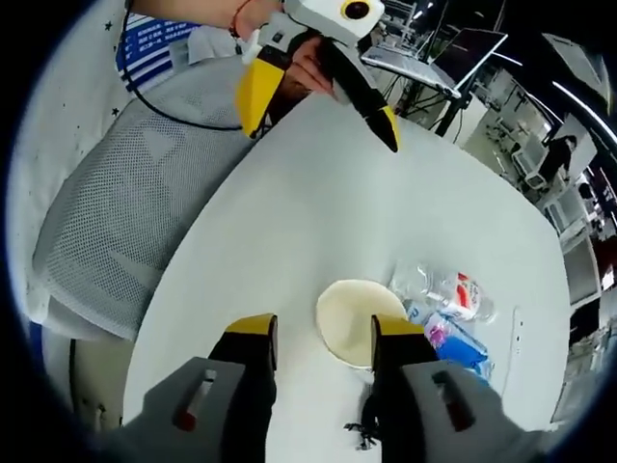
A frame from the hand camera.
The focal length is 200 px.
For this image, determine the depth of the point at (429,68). From the viewpoint of this photo, the point at (429,68) is 17.9 inches away.
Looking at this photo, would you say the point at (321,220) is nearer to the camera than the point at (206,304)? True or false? false
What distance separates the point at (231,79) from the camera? From the viewpoint of this photo, the point at (231,79) is 9.4 inches away.
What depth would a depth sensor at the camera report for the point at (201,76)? The point at (201,76) is at a depth of 7.6 inches.
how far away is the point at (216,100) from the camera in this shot The range from the camera to the point at (216,100) is 9.0 inches.
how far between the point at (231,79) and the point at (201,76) Going straight from the point at (231,79) to the point at (201,76) covers 2.2 inches.
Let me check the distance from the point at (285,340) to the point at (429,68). Between the point at (285,340) and the point at (429,68), the distance is 32.0 inches.
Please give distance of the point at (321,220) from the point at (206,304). The distance separating the point at (321,220) and the point at (206,304) is roughly 7.0 inches.
